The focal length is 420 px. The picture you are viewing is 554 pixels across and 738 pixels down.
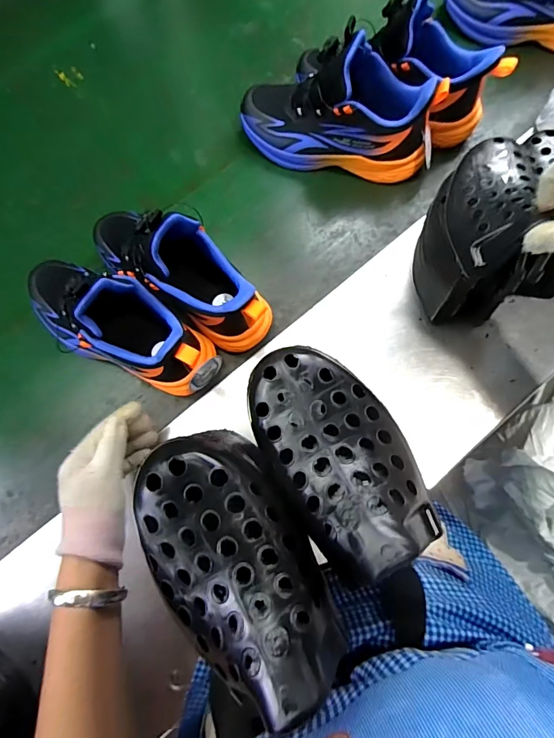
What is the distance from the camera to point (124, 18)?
3.174 feet

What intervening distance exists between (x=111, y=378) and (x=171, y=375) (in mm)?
108

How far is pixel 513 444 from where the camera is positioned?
23.17 inches

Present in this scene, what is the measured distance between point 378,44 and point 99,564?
617 mm

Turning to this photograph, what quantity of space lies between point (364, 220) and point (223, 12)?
0.456 meters

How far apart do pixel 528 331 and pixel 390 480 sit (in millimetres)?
352

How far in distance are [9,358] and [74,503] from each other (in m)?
0.268

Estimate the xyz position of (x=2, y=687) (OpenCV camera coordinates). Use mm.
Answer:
(-264, 307, 404)

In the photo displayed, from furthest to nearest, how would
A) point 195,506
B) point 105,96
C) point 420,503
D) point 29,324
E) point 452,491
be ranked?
point 452,491 > point 105,96 > point 29,324 > point 420,503 > point 195,506

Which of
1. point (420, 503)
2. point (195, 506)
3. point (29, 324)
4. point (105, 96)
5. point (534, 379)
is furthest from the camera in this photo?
point (105, 96)

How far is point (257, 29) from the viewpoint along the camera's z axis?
2.100ft

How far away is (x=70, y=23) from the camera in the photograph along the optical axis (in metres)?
0.873

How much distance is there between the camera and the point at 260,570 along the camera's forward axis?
0.687ft

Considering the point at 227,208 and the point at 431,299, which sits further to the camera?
the point at 227,208

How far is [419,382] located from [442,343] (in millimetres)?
53

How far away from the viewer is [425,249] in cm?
47.5

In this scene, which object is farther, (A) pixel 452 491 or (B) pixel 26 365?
(A) pixel 452 491

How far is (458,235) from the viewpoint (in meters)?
0.376

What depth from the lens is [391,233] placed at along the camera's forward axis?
54.3cm

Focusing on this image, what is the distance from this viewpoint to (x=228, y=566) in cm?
21.2

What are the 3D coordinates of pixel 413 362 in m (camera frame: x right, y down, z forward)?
(0.159, -0.007, 0.487)

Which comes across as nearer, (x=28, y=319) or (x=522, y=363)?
(x=522, y=363)

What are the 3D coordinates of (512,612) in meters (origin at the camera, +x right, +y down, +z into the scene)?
(0.225, 0.232, 0.400)
